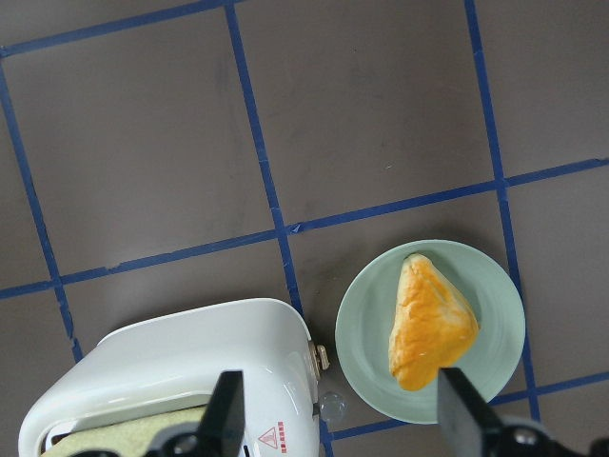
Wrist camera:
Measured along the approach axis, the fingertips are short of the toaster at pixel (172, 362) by 169 mm.
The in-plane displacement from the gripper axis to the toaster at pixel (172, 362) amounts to 114 mm left and 58 mm down.
